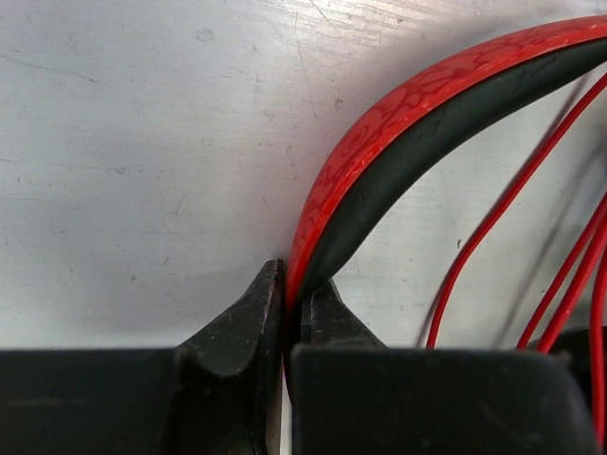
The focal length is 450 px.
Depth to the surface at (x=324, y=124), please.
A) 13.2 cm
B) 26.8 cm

A

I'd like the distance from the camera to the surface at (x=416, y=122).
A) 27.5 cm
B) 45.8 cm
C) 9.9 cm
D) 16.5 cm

C

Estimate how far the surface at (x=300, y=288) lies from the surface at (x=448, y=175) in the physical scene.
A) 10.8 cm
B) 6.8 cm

B

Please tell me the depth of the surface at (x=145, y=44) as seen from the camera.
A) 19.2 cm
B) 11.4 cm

B

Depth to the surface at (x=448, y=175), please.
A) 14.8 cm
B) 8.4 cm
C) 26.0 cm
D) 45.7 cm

A

